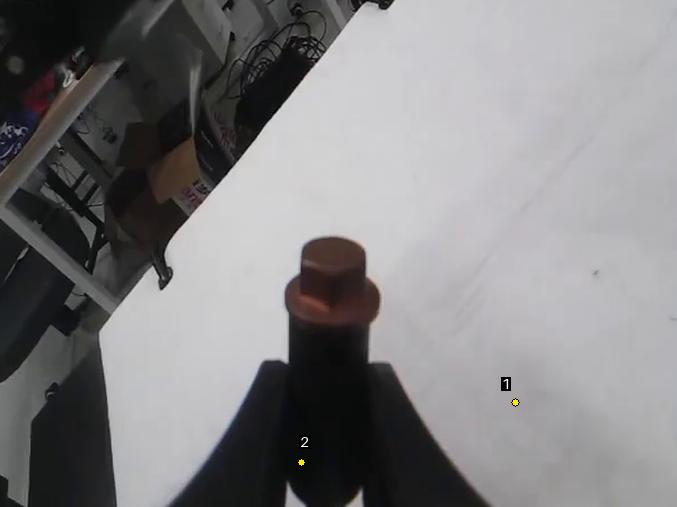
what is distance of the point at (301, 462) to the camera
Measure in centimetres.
10.4
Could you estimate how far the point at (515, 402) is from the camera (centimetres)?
31.3
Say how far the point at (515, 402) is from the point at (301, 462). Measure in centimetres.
23.8
